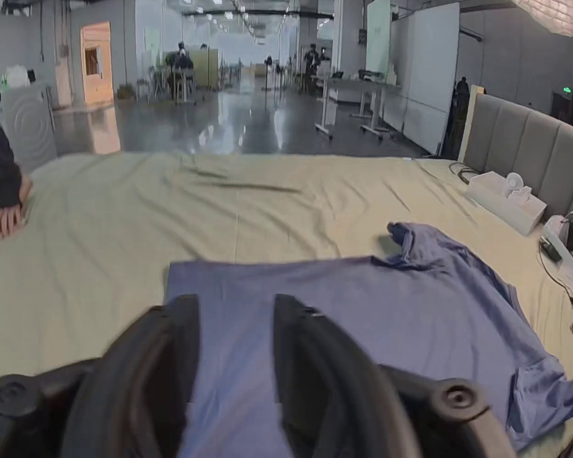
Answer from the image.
sensor-to-point <155, 240> distance - 0.5 metres
closer: point <409, 41> or point <256, 69> - point <409, 41>
depth to point <140, 124> - 3.5 metres
camera depth of point <434, 129> - 2.7 metres
point <268, 121> observed depth - 3.7 metres
point <37, 139> distance to camera - 1.6 metres
